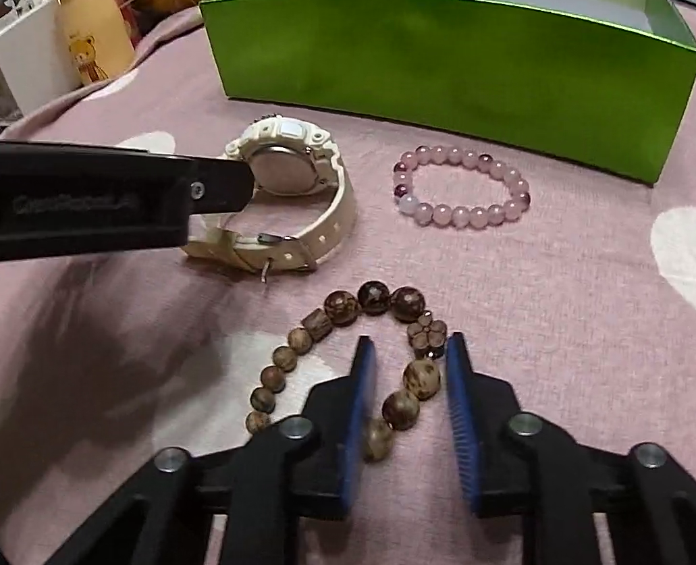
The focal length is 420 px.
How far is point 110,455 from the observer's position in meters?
0.125

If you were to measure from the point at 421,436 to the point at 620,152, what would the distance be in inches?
6.01

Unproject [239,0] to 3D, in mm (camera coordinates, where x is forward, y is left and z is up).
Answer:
(192, 69, 156)

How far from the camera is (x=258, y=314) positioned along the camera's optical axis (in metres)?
0.153

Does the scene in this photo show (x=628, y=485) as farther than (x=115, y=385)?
No

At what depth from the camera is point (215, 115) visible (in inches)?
9.96

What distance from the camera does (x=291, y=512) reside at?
0.209ft

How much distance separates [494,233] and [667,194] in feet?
0.322

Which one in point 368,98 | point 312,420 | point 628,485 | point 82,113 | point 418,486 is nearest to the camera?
point 628,485

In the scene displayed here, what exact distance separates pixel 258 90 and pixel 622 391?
0.255 m

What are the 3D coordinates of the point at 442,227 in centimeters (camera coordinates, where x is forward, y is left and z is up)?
(16.4, -3.8, 2.2)

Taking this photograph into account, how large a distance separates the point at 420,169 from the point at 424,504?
0.144 metres

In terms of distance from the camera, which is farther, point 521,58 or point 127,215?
point 521,58

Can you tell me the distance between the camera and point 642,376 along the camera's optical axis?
111 millimetres

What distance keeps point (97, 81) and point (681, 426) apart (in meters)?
0.520

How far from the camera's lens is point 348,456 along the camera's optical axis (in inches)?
3.02

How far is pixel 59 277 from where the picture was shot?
184 mm

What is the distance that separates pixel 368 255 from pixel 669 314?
12.0 centimetres

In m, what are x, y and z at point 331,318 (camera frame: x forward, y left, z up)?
(0.142, 0.006, -0.012)

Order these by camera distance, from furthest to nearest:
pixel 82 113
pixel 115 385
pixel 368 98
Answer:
pixel 82 113
pixel 368 98
pixel 115 385

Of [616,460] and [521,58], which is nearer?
[616,460]

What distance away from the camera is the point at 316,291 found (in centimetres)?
15.5

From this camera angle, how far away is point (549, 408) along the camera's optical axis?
0.113m
